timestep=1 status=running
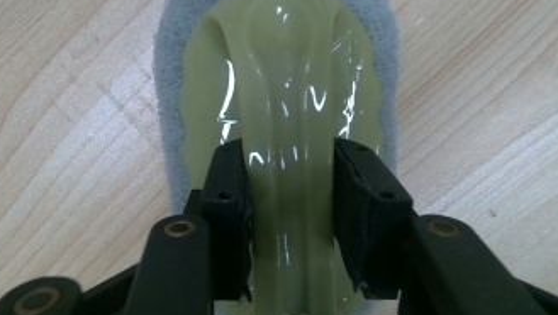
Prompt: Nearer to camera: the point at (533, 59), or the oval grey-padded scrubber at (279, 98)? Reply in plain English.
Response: The oval grey-padded scrubber at (279, 98), it seems.

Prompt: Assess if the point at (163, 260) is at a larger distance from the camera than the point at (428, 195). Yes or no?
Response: no

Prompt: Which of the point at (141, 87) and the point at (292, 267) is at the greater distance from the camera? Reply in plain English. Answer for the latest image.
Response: My answer is the point at (141, 87).

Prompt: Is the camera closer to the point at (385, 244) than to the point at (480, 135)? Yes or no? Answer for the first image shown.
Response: yes

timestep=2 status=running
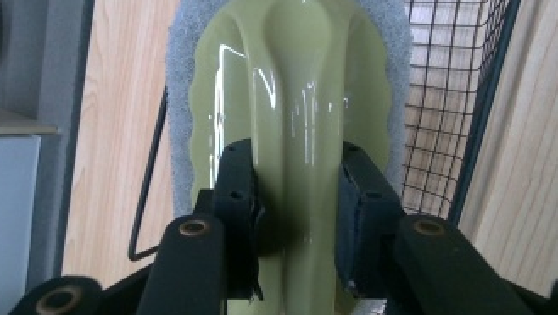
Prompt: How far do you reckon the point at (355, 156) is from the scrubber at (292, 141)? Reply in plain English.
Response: Roughly 0.017 m.

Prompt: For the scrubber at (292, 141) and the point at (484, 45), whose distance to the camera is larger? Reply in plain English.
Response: The point at (484, 45) is the farther one.

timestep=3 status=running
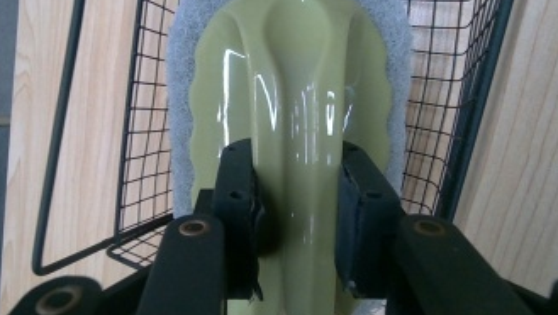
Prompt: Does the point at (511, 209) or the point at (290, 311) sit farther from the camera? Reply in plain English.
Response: The point at (511, 209) is the farther one.

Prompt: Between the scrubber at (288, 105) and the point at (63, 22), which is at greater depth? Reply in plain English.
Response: The point at (63, 22) is further away.

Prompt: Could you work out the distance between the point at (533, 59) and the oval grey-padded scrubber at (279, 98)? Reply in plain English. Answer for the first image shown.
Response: They're about 0.110 m apart.

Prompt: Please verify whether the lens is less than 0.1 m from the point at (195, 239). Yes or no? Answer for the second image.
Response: yes

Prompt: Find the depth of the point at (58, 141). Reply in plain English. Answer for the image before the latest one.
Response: Roughly 1.299 m from the viewpoint.

